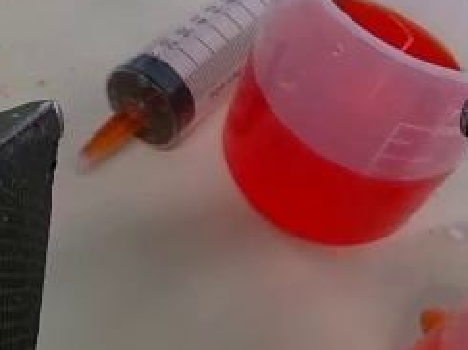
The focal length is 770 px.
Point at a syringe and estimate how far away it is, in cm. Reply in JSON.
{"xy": [170, 83], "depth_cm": 28.5}
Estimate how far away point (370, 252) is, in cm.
28.8
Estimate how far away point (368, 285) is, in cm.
27.8
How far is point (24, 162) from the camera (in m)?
0.08
